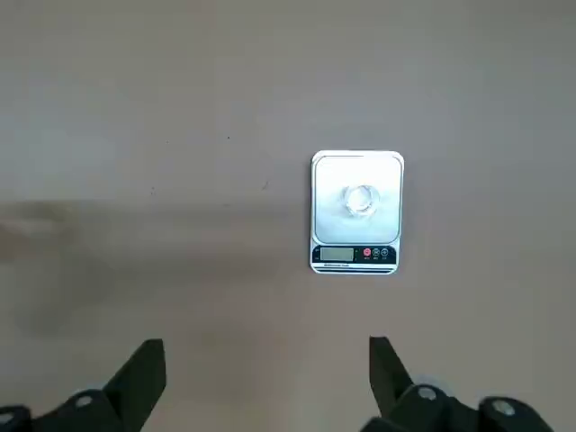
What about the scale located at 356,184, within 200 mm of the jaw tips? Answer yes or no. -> No.
